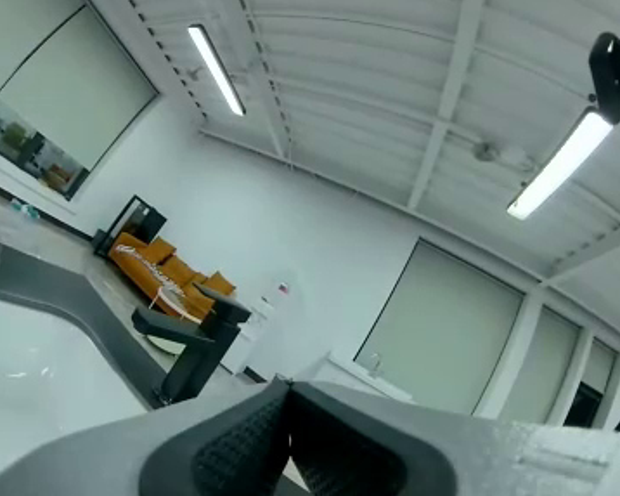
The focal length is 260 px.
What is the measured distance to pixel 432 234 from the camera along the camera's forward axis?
10.915ft

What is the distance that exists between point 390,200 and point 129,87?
13.791 feet

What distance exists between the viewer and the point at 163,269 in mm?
3363

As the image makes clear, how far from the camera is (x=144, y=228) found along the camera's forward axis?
367.1 centimetres

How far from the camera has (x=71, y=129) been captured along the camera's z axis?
267.9cm

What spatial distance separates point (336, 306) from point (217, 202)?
7.972 ft

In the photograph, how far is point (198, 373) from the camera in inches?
12.85

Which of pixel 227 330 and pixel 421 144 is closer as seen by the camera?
pixel 227 330

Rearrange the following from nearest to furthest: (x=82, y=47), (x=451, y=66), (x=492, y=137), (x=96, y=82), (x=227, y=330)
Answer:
(x=227, y=330) < (x=451, y=66) < (x=492, y=137) < (x=82, y=47) < (x=96, y=82)

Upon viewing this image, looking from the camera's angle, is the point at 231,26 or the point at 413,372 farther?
the point at 413,372

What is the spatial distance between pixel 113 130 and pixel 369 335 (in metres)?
4.754

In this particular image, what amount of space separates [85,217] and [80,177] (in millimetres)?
638

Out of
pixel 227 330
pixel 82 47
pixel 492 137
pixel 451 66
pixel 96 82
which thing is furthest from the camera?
pixel 96 82

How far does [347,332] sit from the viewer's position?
302.0 cm

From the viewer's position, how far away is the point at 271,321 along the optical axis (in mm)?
2891

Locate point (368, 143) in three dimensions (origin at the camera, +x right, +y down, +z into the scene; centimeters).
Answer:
(67.4, -120.1, 288.3)

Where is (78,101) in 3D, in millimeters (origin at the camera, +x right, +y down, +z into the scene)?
(-3156, -2082, 2575)

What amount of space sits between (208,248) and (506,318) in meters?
4.155

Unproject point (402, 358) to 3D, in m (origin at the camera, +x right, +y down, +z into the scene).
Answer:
(1.104, 1.287, 2.880)

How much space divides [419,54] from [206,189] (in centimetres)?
352.1

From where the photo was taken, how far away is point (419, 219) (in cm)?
341.8

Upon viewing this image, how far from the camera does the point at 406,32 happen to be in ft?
5.036

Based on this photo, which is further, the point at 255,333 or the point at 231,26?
the point at 255,333
